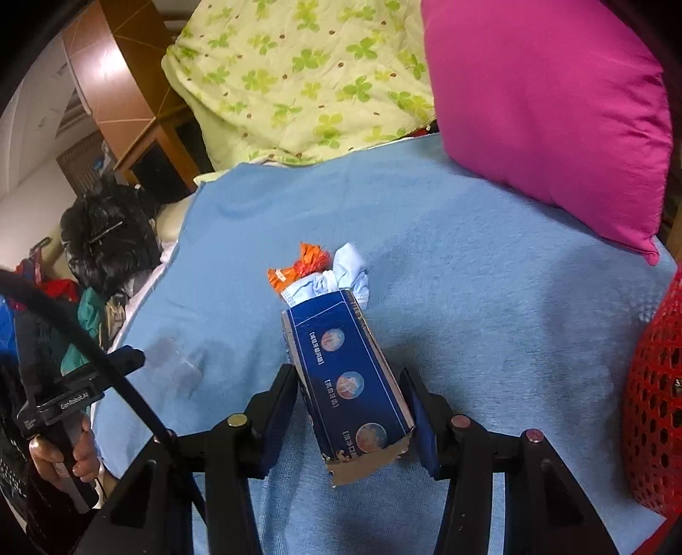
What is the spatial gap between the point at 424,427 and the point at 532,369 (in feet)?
0.40

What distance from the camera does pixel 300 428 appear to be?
0.588 ft

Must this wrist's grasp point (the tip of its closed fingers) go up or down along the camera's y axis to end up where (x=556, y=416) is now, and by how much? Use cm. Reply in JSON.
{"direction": "down", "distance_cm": 3.9}

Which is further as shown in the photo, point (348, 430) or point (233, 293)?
point (233, 293)

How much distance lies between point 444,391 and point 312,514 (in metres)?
0.12

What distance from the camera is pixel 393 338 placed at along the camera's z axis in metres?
0.20

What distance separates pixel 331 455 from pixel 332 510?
3.75 inches

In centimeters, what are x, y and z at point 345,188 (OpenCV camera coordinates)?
(0.0, -19.1, 41.7)

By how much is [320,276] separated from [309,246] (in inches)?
2.74

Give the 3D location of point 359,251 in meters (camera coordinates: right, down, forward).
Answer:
(0.015, -0.054, 0.286)

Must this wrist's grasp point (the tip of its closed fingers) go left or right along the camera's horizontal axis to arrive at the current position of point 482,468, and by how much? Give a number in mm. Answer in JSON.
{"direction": "right", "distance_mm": 36}

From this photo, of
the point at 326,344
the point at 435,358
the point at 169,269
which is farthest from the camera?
the point at 169,269

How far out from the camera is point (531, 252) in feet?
0.66

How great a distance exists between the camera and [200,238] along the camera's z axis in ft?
1.88

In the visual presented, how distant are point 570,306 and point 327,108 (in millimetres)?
824

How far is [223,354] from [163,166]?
3.370 feet

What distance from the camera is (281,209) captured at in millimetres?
466

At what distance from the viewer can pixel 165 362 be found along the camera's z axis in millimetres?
309

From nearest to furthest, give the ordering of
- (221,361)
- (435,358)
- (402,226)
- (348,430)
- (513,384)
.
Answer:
(348,430)
(513,384)
(435,358)
(221,361)
(402,226)

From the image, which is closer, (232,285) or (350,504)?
(350,504)

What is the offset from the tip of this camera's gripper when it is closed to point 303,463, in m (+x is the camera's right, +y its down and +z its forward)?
(-0.031, 0.080, 0.030)

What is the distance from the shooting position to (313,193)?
455mm

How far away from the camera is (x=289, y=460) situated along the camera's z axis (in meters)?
0.16

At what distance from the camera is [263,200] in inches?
21.13

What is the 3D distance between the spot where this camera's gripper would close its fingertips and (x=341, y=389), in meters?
0.03

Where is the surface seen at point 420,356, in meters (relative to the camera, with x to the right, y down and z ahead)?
(0.056, 0.041, 0.186)

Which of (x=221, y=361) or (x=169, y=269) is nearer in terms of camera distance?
(x=221, y=361)
